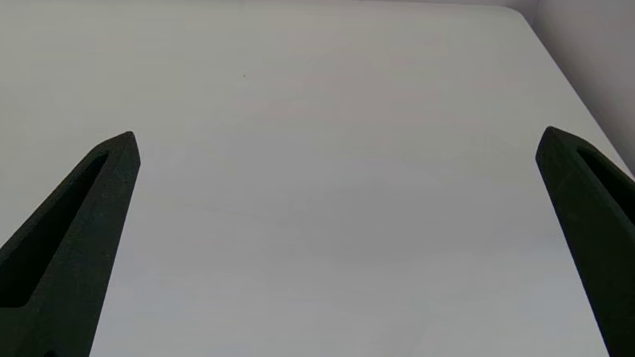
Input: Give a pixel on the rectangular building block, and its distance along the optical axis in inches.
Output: I can't see the rectangular building block here.
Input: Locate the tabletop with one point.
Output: x=295, y=156
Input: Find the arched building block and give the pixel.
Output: I can't tell, because I don't see any arched building block.
